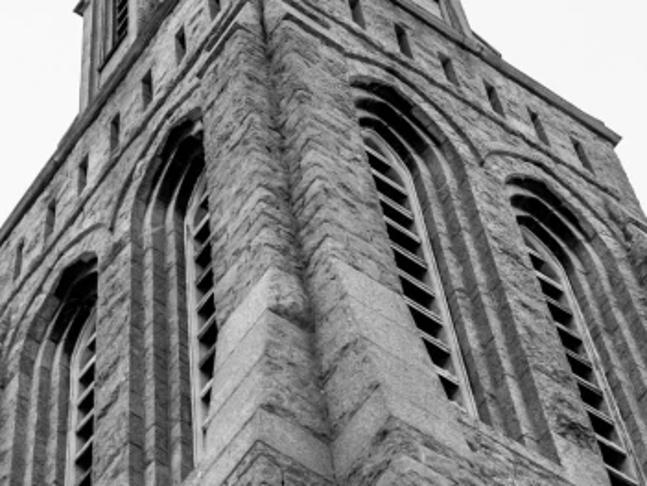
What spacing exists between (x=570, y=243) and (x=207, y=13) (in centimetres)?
536

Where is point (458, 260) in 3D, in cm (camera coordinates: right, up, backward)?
(136, -18, -1846)

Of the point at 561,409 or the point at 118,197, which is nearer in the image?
the point at 561,409

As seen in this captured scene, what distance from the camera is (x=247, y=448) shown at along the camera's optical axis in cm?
1286

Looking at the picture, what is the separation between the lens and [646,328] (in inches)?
768

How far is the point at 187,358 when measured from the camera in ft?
57.5

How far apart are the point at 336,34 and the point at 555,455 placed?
7379mm

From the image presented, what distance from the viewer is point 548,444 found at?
15635 mm

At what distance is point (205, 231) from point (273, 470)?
22.8 ft

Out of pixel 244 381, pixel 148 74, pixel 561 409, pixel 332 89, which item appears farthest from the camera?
pixel 148 74

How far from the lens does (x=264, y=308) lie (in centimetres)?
1442

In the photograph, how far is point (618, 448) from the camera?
54.8 feet

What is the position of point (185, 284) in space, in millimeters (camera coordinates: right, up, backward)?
(-1422, -426, -18943)

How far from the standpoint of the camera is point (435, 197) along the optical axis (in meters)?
19.7

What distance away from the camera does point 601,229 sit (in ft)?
70.6

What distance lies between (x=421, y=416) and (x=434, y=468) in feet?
2.25

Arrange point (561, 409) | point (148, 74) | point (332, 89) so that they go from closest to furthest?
point (561, 409)
point (332, 89)
point (148, 74)

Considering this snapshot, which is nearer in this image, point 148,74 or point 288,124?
point 288,124

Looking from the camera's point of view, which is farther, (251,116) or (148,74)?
(148,74)

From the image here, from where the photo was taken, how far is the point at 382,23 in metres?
23.2

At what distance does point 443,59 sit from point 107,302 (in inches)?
259

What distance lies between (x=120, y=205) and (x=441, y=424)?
27.7 ft

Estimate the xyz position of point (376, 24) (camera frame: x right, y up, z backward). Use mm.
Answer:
(672, 2752, -23040)
